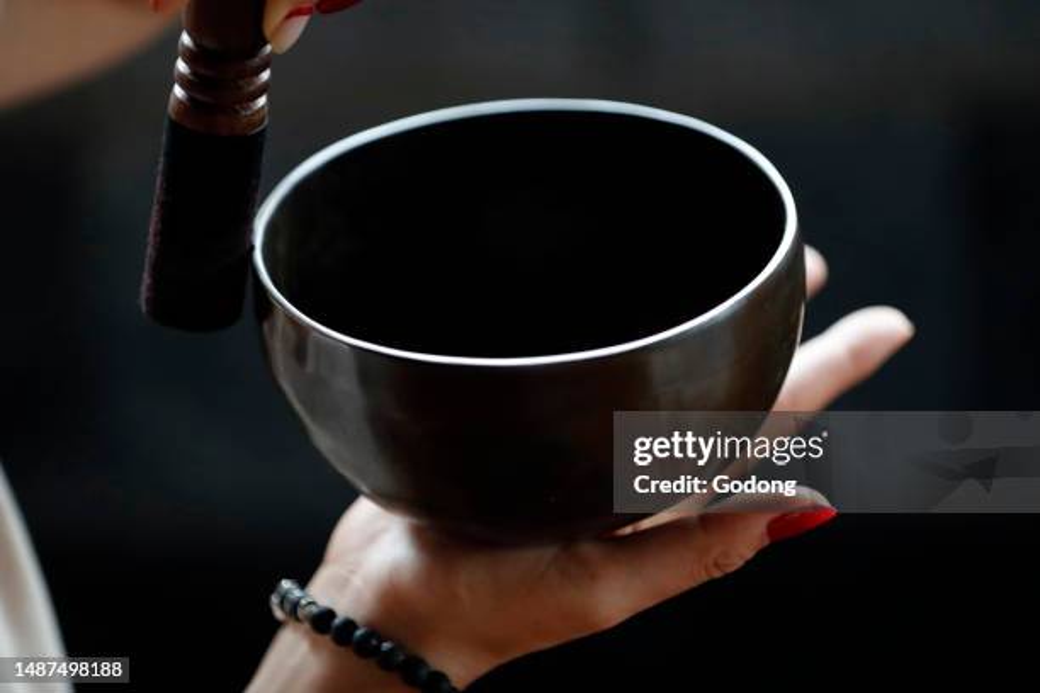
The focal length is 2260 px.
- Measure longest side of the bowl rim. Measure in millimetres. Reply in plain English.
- About 135mm, I think.
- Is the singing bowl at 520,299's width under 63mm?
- no
